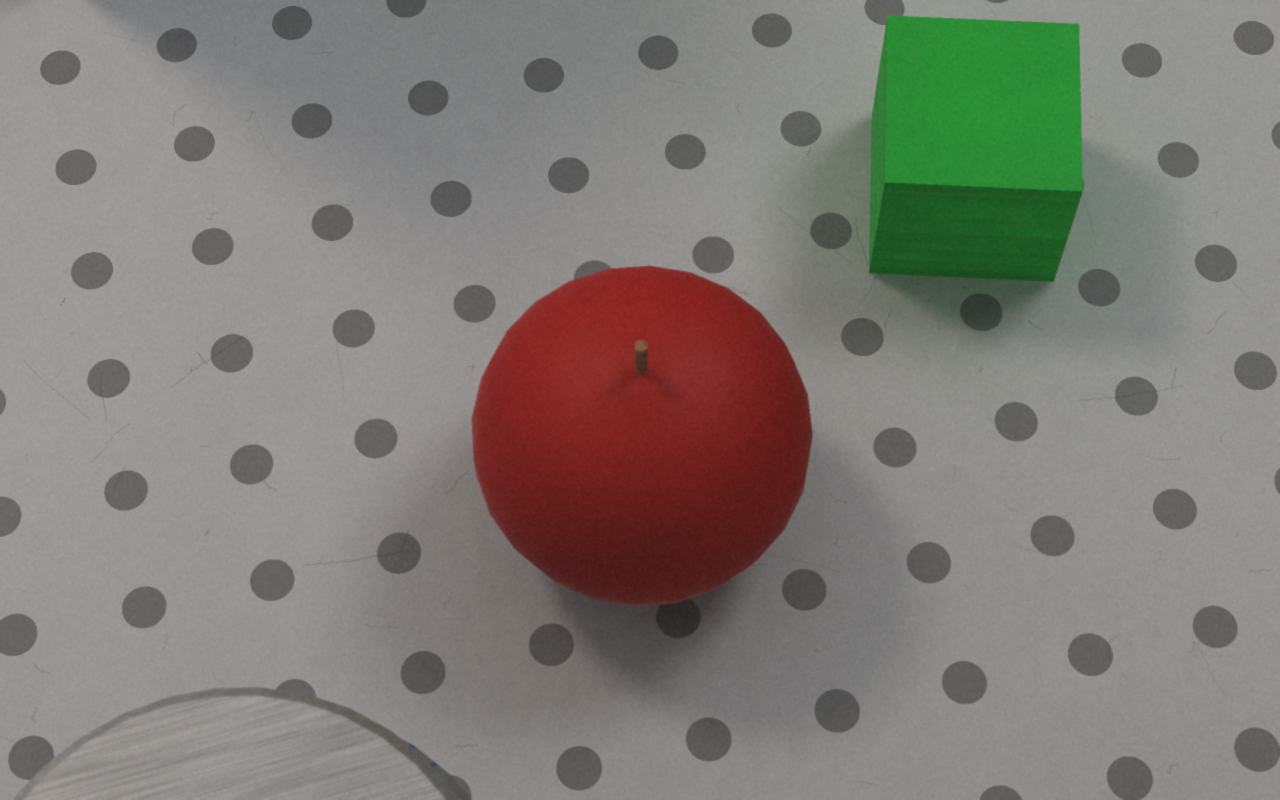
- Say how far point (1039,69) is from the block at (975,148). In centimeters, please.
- Approx. 2.5 centimetres.
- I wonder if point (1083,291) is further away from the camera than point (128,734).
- Yep.
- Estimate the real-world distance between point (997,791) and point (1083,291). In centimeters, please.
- Approx. 11.9 centimetres.
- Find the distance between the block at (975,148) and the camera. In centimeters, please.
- Approx. 53.3 centimetres.
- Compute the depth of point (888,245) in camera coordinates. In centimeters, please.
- Approx. 55.5 centimetres.
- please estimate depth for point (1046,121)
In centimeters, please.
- Approx. 53.6 centimetres.
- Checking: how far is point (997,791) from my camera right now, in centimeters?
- Approx. 51.8 centimetres.
